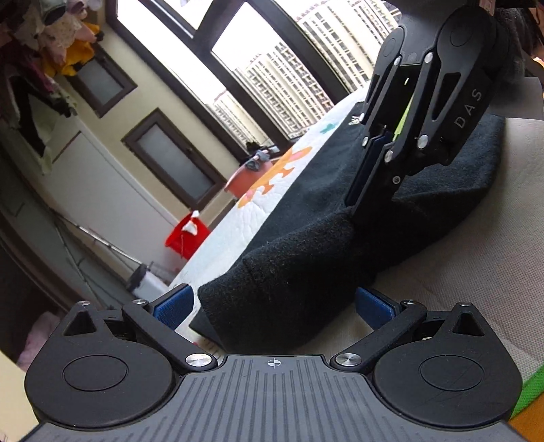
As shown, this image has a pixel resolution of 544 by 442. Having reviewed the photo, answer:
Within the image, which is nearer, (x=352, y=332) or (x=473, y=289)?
(x=473, y=289)

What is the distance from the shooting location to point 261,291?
16.2 centimetres

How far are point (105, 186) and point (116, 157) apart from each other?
10.40 inches

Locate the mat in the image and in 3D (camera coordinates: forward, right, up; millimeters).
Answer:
(476, 272), at (116, 123, -29)

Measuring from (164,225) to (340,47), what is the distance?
182.2 cm

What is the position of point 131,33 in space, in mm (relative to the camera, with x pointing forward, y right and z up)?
(1575, -1302, 1755)

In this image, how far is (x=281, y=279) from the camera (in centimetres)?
16.2

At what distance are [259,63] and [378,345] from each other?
61.16 inches

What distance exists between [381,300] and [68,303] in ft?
4.548

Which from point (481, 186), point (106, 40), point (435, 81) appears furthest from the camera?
point (106, 40)

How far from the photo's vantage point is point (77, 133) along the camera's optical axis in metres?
1.553

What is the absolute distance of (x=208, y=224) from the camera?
87.44 inches

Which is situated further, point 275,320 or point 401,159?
point 275,320

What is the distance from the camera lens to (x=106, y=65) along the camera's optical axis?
1608 millimetres

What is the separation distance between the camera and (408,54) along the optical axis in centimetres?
11.8

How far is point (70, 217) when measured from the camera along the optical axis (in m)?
1.584

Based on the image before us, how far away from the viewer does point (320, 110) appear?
4.283ft

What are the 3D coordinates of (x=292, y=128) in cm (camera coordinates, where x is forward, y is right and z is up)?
(162.6, 12.9, 64.1)
